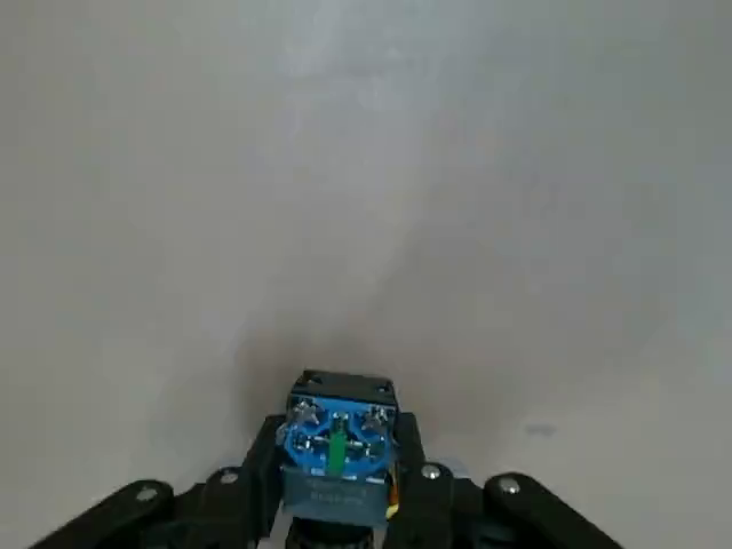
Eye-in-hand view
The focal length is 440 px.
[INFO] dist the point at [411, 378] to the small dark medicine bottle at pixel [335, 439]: 5 cm
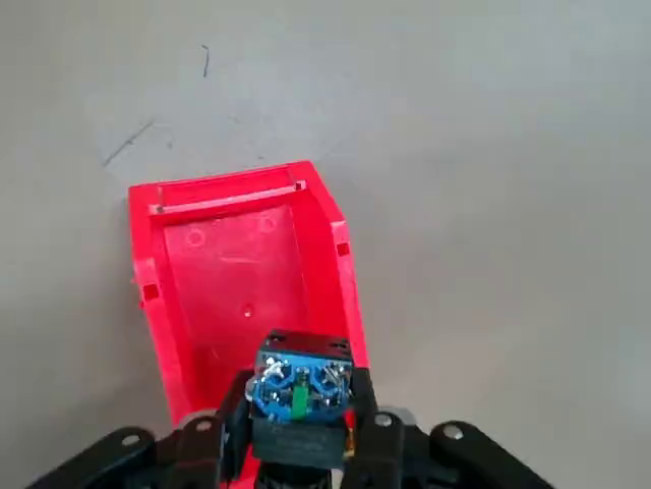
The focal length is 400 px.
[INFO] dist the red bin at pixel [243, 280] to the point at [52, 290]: 12 cm
